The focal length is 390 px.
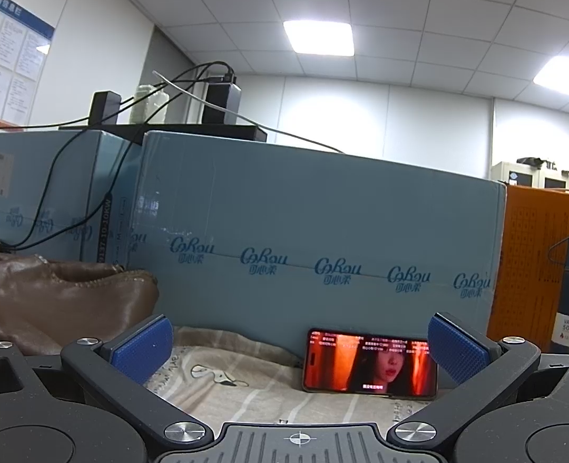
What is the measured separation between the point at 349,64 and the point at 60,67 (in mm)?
2628

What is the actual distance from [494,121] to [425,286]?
381.1 cm

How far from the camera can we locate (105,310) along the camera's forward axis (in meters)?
0.332

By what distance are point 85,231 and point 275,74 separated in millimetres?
4051

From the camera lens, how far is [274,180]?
18.19 inches

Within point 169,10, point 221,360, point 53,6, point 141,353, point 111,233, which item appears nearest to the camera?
point 141,353

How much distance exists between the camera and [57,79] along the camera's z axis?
230.1 centimetres

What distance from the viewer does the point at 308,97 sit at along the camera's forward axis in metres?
4.033

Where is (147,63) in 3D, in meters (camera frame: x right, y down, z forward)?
(-1.295, -1.555, 3.259)

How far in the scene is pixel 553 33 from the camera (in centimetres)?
213.3

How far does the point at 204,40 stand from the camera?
11.460 ft

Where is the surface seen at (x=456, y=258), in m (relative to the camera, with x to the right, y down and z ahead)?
(0.214, 0.034, 0.456)

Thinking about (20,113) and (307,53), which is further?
(307,53)

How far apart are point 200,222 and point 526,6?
9.023ft

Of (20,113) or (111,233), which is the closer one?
(111,233)

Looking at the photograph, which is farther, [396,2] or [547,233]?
[396,2]

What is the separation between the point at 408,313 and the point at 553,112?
13.664ft

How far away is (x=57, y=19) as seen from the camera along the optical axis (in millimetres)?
2114

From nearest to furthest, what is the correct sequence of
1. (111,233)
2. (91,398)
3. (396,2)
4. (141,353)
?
(91,398) → (141,353) → (111,233) → (396,2)

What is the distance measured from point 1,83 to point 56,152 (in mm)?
2109

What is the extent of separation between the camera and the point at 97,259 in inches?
20.32

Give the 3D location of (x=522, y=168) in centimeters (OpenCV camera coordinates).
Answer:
(224.1, -58.6, 317.9)

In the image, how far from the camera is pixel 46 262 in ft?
1.274
